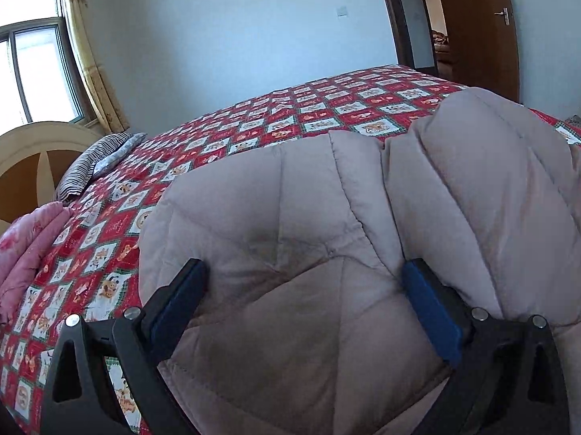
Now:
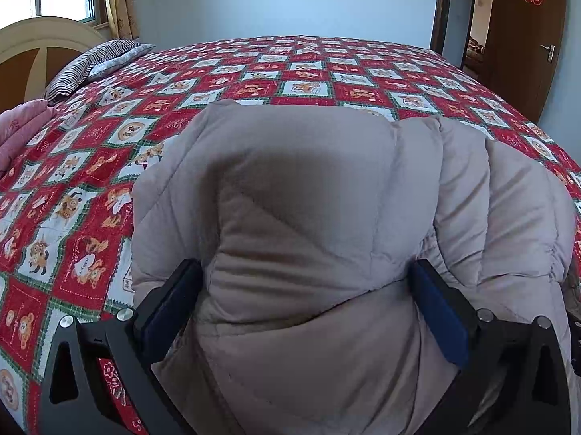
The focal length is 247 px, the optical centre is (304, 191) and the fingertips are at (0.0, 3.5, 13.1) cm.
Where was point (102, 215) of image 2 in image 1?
[138, 289]
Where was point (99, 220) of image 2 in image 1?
[137, 293]
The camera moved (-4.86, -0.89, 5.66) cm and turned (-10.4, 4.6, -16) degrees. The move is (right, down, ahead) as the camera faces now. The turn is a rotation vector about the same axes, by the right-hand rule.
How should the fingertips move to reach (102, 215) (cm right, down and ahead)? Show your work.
Same point in image 1: (138, 289)
Lens distortion: too large to triangulate
Depth by eye ≈ 19.7 cm
Right of the camera ≈ -21.7 cm
Down from the camera ≈ 2.5 cm
From the fingertips = (right, down, depth) - fingertips = (-21.7, 2.5, 19.7) - (0.0, 3.5, 13.1) = (-21.7, -1.0, 6.6) cm
Between the fingers? no
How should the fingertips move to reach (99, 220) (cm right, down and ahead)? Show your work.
Same point in image 1: (137, 293)
Lens distortion: too large to triangulate
Depth by eye ≈ 19.3 cm
Right of the camera ≈ -21.8 cm
Down from the camera ≈ 3.0 cm
From the fingertips = (right, down, depth) - fingertips = (-21.8, 3.0, 19.3) - (0.0, 3.5, 13.1) = (-21.8, -0.5, 6.2) cm
Between the fingers? no
